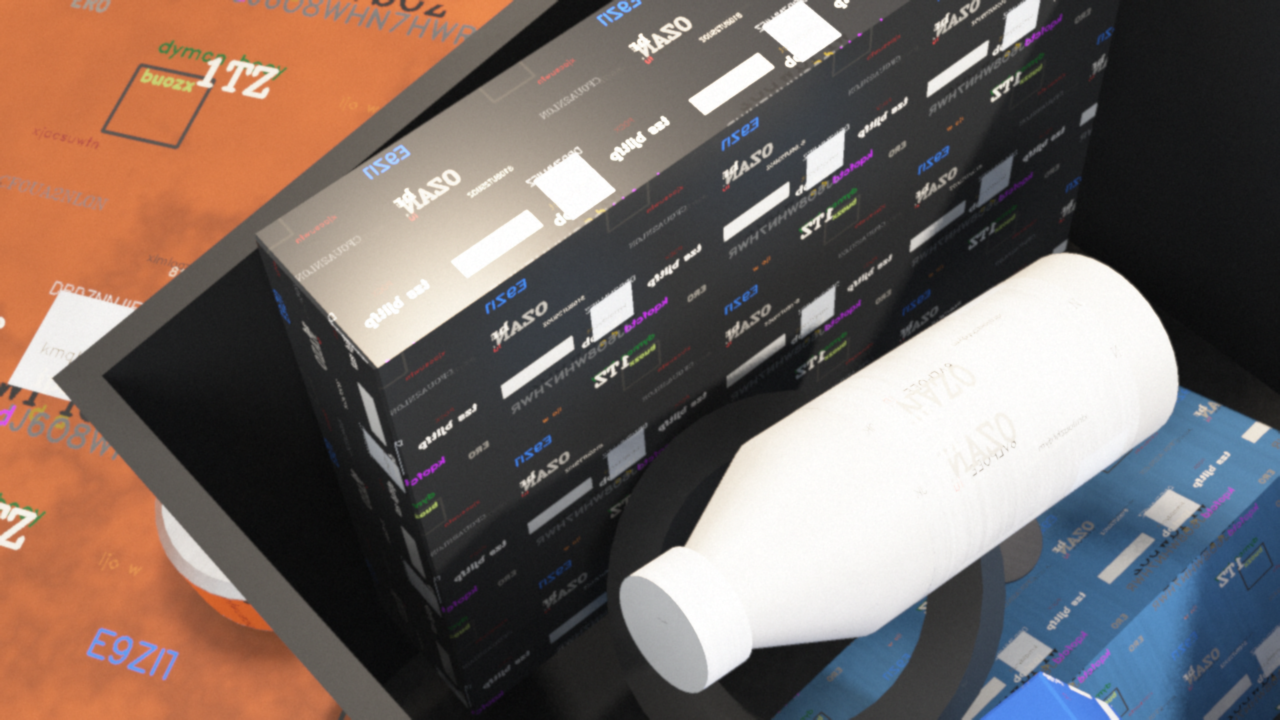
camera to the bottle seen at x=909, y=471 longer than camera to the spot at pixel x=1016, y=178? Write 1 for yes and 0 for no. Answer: 0
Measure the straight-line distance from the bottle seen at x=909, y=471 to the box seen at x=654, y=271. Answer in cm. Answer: Around 8.2 cm
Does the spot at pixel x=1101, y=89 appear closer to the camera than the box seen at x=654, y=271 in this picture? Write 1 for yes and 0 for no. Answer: 0
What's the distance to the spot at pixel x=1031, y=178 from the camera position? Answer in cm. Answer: Around 62.4 cm
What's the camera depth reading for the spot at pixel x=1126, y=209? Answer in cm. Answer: Around 67.6 cm
